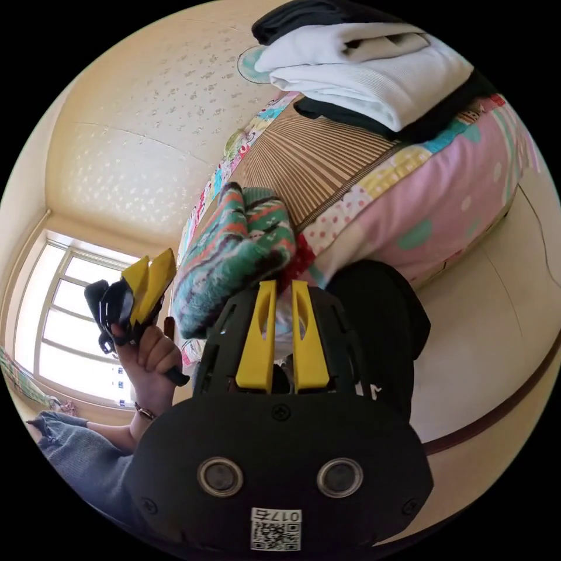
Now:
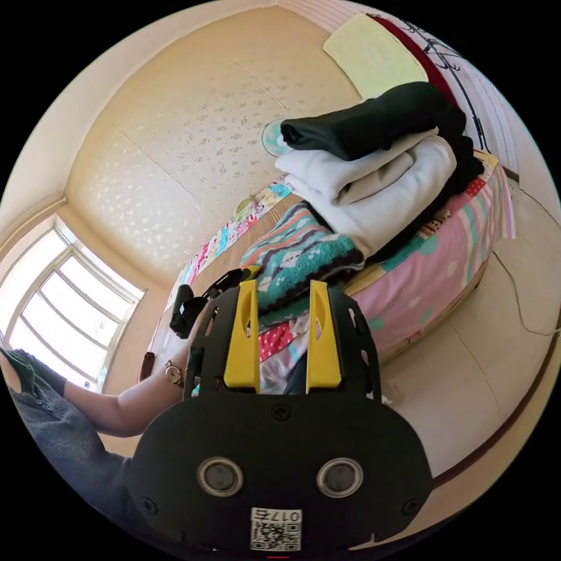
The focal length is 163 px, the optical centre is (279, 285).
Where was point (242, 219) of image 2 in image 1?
[234, 154]
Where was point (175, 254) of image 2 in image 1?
[172, 213]
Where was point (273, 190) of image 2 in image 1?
[263, 116]
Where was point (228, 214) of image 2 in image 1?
[218, 155]
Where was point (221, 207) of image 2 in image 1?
[208, 150]
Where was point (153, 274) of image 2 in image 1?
[157, 241]
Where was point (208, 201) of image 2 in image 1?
[194, 148]
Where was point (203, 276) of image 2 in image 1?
[203, 223]
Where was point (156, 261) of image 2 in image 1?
[155, 226]
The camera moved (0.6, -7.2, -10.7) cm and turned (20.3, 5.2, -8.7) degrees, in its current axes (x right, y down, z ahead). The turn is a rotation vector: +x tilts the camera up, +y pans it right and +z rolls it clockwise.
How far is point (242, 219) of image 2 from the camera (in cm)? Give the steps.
Match in image 1: (234, 154)
Lens distortion: too large to triangulate
Estimated depth: about 140.3 cm
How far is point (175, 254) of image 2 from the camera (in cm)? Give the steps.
Match in image 1: (172, 213)
Lens distortion: too large to triangulate
Estimated depth: about 190.9 cm
